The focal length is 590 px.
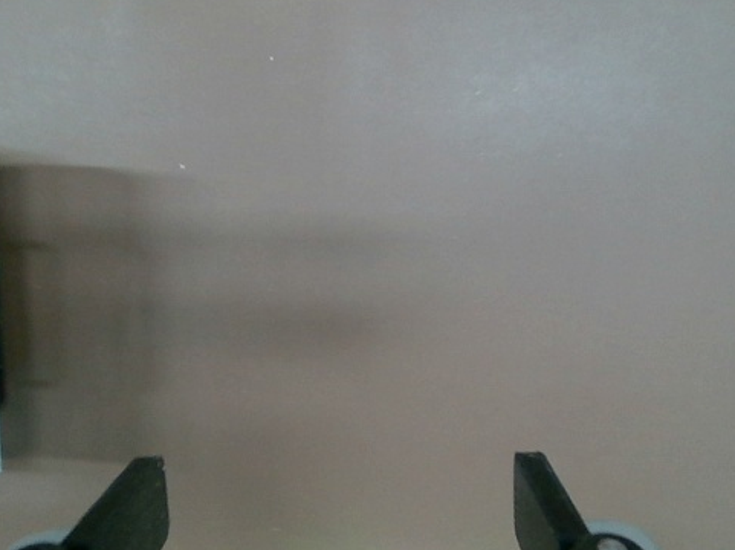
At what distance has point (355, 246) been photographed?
643mm

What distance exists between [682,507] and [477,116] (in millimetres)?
495

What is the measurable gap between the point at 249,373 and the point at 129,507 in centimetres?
56.8

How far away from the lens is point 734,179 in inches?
23.06

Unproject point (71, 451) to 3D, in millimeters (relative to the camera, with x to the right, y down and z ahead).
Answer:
(-363, 216, 737)

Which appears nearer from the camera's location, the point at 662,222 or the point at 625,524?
the point at 662,222

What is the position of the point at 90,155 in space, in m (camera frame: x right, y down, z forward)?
(-0.306, -0.133, 0.653)

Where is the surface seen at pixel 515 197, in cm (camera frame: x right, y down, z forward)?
(15.5, -8.1, 61.4)

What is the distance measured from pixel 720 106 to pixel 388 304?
1.293 feet

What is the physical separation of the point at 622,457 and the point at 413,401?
24.2 centimetres

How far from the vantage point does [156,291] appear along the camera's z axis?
67.9 centimetres

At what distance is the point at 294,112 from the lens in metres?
0.619

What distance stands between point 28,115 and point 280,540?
0.573m

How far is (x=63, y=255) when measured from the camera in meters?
0.683

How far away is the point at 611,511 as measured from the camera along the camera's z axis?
678 mm

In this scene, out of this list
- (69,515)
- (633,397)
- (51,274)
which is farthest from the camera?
(69,515)

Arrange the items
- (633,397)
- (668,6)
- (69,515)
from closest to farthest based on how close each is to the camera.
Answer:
(668,6)
(633,397)
(69,515)

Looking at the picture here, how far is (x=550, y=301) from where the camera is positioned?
0.633 metres

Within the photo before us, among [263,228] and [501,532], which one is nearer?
[263,228]

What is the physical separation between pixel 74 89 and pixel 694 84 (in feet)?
2.132

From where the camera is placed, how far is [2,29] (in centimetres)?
63.3

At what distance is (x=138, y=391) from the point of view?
710mm

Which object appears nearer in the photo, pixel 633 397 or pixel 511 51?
pixel 511 51
